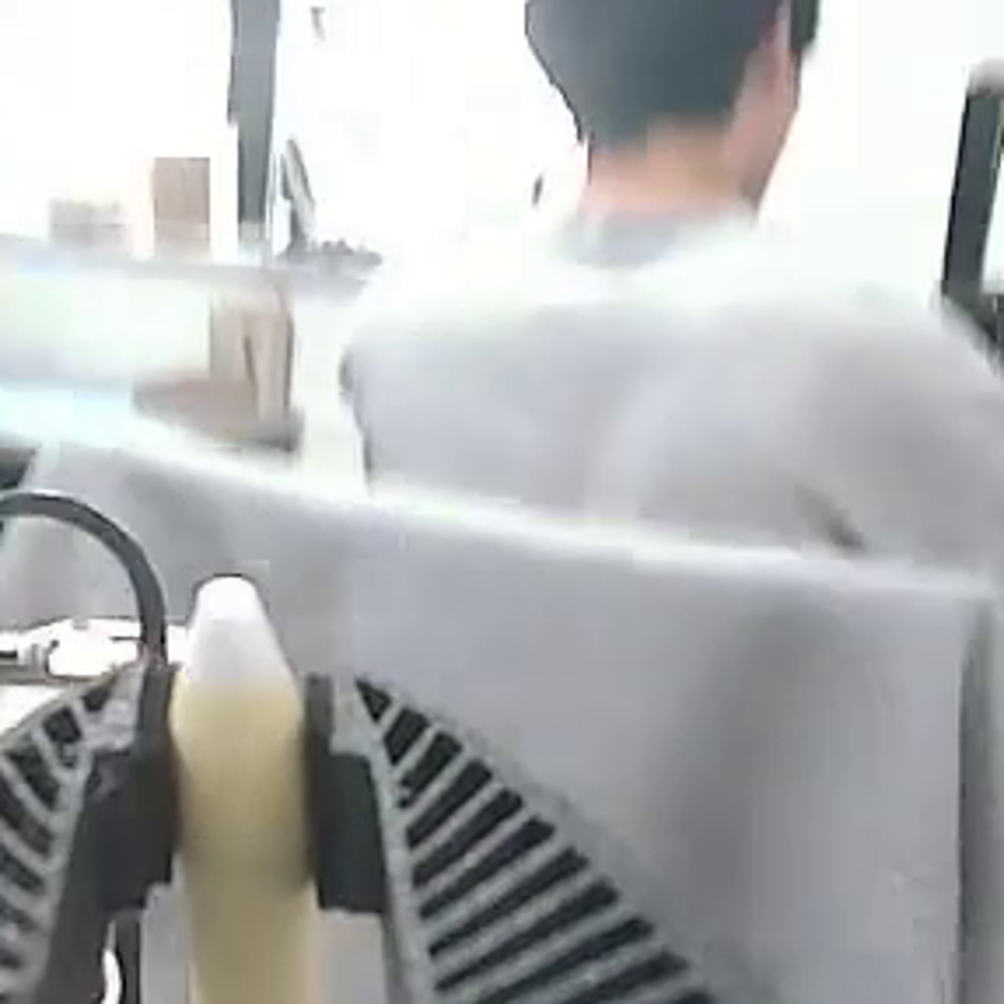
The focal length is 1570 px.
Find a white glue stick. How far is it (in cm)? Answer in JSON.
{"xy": [250, 869], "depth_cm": 13.3}
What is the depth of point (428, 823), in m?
0.112
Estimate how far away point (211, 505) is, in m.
0.769
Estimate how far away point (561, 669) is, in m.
0.670
